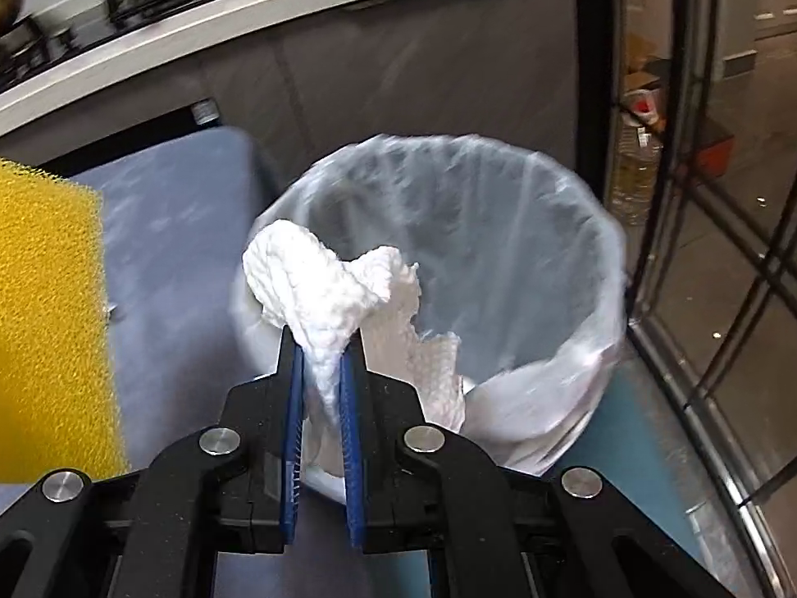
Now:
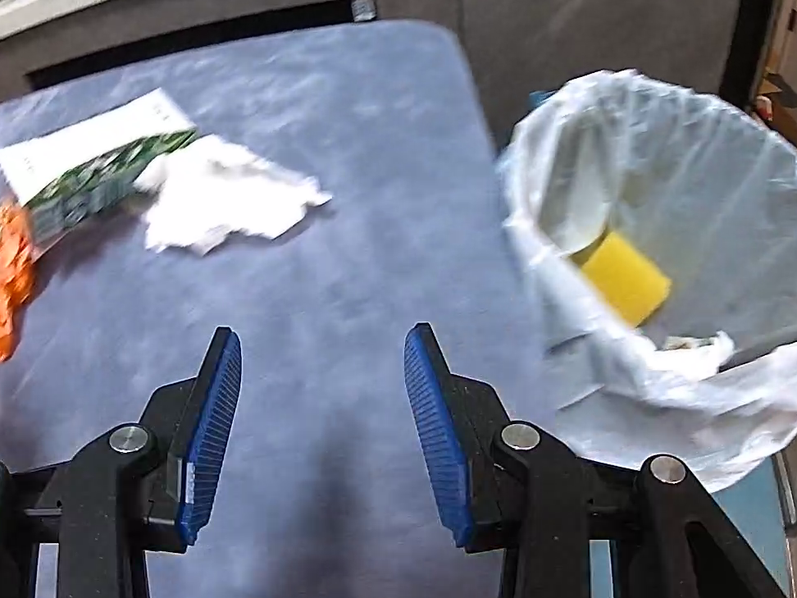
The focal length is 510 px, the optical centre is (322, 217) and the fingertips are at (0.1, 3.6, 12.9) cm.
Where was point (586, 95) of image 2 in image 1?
[327, 172]
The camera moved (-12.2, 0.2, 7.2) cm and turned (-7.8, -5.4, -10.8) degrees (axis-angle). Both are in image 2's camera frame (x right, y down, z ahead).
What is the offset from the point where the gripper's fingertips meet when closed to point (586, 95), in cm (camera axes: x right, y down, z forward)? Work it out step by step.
Same point in image 1: (327, 172)
Lens distortion: too large to triangulate
Depth by eye ≈ 29.5 cm
Right of the camera ≈ 17.3 cm
Down from the camera ≈ -8.0 cm
From the fingertips = (right, down, depth) - fingertips = (17.3, -8.0, 29.5) - (0.1, 3.6, 12.9) = (17.2, -11.6, 16.6) cm
Between the fingers? no
